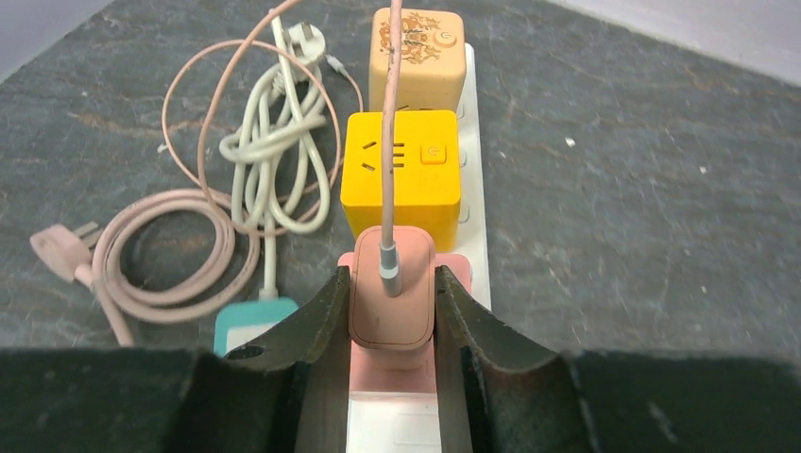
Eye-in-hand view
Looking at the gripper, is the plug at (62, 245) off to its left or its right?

left

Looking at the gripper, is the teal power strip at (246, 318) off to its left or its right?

left

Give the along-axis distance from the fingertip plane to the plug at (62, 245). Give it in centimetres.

7.0

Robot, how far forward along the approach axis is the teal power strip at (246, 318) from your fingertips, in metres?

0.025

